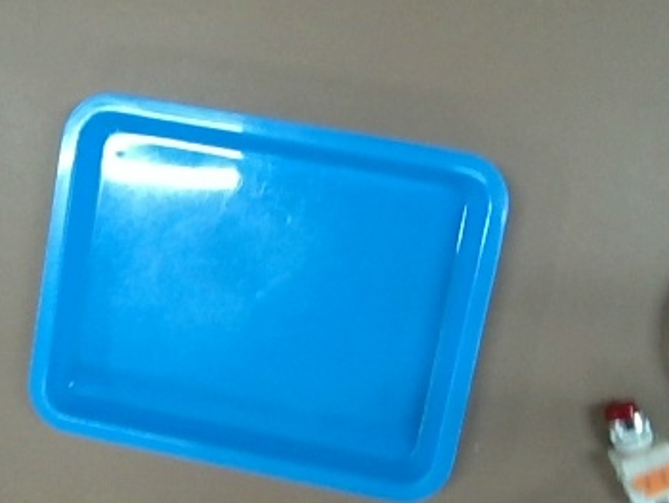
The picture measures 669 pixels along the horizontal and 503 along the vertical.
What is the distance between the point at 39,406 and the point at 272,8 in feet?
1.163

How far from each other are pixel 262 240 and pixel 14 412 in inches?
9.87

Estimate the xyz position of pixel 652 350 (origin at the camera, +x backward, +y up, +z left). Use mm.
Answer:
(-578, -76, -238)

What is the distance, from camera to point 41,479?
1.915 ft

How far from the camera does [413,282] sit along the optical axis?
0.575m

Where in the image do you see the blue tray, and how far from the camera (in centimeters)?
[266, 299], 57.6 centimeters

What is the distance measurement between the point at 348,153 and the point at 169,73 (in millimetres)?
153

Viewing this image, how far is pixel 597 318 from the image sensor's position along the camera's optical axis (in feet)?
1.892

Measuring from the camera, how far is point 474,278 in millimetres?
548

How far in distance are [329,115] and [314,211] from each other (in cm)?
7.3

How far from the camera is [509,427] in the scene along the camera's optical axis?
1.907ft

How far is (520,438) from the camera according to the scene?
0.582 meters

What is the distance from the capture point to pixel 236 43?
566 millimetres

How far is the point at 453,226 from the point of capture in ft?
1.880

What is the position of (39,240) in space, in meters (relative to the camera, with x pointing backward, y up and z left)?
(-0.574, 0.009, 0.237)
